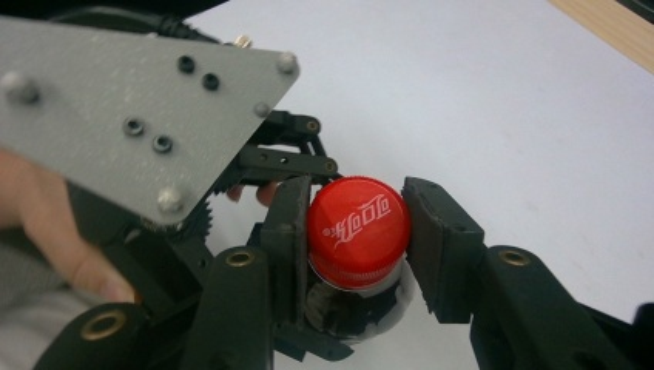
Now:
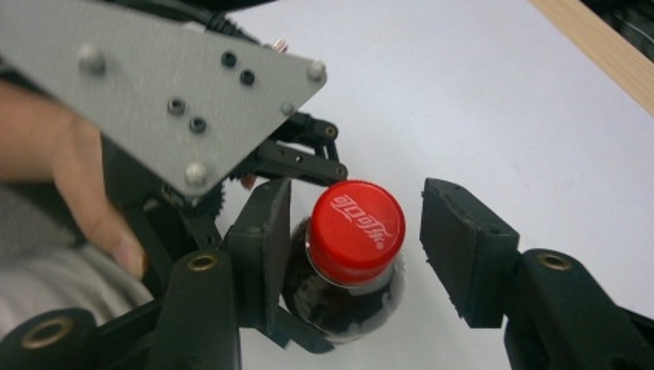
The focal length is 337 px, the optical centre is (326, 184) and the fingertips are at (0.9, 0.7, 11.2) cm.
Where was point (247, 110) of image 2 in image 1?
[217, 118]
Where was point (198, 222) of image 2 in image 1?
[187, 246]
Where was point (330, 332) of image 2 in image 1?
[348, 335]
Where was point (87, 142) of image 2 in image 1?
[49, 181]
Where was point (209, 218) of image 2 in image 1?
[198, 240]
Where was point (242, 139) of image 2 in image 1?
[217, 152]
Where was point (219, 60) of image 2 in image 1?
[176, 67]
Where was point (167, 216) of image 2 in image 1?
[151, 246]
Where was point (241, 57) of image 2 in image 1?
[200, 60]
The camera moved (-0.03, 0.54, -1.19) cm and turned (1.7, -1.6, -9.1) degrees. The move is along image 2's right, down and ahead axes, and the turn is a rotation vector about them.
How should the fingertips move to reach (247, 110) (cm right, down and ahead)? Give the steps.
Match in image 1: (217, 118)
Lens distortion: small
Corrected for the turn = (217, 118) rotated by (-1.7, 1.6, 9.1) degrees = (239, 113)
Shift in x = 239 − 247 = -8 px, too small to triangulate
Depth ≈ 10.0 cm
Right of the camera = (x − centre x) × depth ÷ focal length = (247 − 326) × 10.0 ÷ 337 = -2.3 cm
Down from the camera = (y − centre y) × depth ÷ focal length = (110 − 184) × 10.0 ÷ 337 = -2.2 cm
Offset = (right, down, depth) − fingertips = (-2.3, -2.2, 10.0) − (0.9, 0.7, 11.2) = (-3.2, -2.9, -1.2) cm
Would closing now pinch that exact spot? no
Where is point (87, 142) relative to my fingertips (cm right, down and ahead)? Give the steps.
Match in image 1: (49, 181)
Lens distortion: small
Corrected for the turn = (49, 181) rotated by (-1.7, 1.6, 9.1) degrees = (68, 149)
Shift in x = 68 − 87 = -19 px
Pixels from centre = 68 − 326 = -258 px
Depth = (focal length × move right − pixels from centre × move ahead) ÷ shift = (337 × (-0.03) − (-258) × (-1.19)) ÷ (-19) = (-10.11 − 307.02) ÷ (-19) = -317.13 ÷ (-19) = 16.7 cm
Right of the camera ≈ -12.0 cm
Down from the camera ≈ -2.1 cm
Offset = (right, down, depth) − fingertips = (-12.0, -2.1, 16.7) − (0.9, 0.7, 11.2) = (-12.9, -2.8, 5.5) cm
Would closing now pinch that exact spot? no
